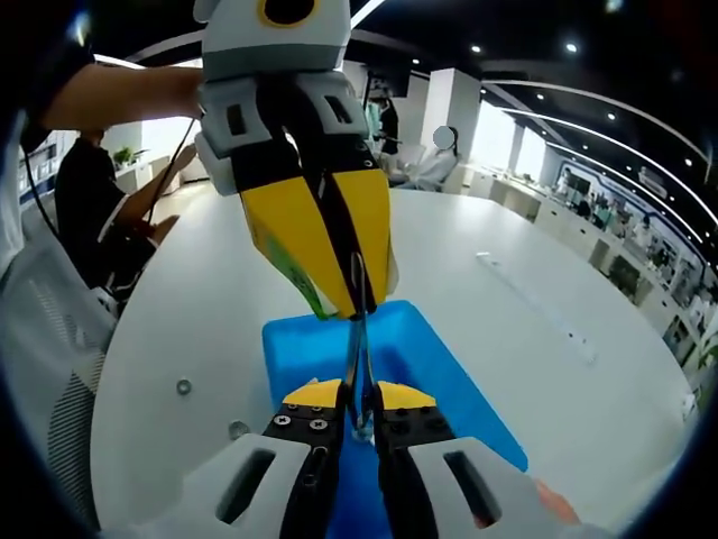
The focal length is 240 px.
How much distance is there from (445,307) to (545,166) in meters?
6.288

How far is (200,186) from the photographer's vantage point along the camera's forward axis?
3101 mm

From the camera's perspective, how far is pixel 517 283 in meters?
0.352

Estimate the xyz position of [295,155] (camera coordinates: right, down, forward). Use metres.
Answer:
(-0.023, -0.042, 0.074)

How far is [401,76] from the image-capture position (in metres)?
1.280

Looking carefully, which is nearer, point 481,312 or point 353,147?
point 353,147

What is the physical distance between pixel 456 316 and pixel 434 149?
2.300 m

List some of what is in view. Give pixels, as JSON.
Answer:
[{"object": "tweezers", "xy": [357, 359]}]

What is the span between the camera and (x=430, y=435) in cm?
6.1

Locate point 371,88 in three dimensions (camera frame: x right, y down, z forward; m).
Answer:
(0.082, -1.489, 1.464)

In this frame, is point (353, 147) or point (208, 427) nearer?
point (353, 147)

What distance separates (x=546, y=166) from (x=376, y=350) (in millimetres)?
6407

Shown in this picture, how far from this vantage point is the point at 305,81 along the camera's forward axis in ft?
0.297

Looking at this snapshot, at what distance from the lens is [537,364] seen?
0.206 metres

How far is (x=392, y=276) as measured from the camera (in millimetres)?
75

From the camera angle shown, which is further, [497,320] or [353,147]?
[497,320]

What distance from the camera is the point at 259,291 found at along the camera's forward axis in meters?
0.260

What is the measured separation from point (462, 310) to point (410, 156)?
3324 millimetres
